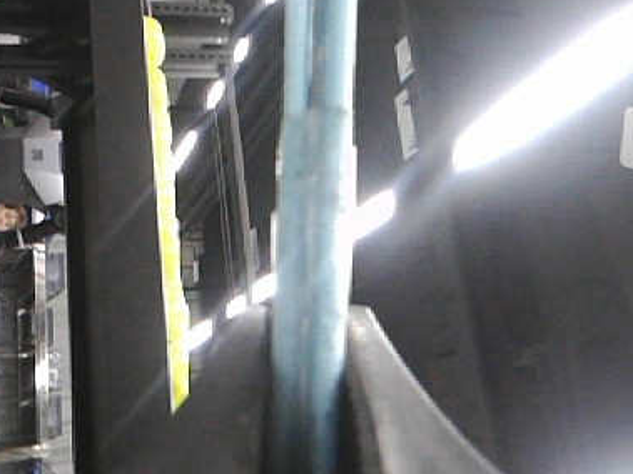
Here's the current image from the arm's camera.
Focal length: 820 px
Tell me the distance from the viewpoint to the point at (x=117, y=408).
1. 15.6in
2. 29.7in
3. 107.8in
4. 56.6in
4.
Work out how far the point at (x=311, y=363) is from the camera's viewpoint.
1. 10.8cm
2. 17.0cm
1.
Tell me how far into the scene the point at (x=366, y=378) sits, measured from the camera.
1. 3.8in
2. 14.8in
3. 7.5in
1.
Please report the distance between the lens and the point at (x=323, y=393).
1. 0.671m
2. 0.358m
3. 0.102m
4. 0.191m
3.
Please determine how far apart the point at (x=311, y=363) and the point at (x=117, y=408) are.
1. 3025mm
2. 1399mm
2.
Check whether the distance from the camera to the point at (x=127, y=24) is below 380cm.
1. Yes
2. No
1.
